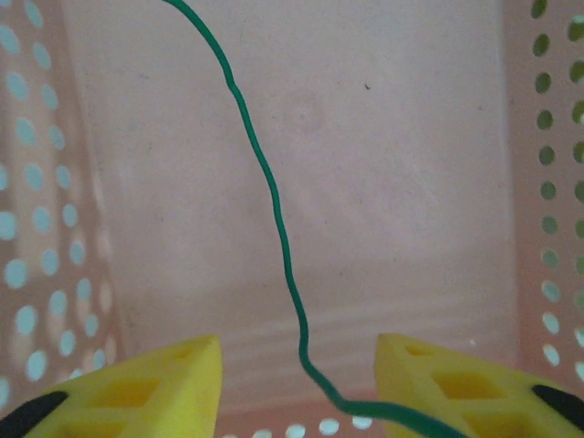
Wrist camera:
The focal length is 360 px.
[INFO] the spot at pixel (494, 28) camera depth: 15.9cm
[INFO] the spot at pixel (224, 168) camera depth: 15.8cm
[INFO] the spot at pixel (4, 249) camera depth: 10.4cm
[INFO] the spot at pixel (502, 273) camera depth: 17.3cm
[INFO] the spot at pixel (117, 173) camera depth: 15.5cm
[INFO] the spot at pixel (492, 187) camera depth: 16.7cm
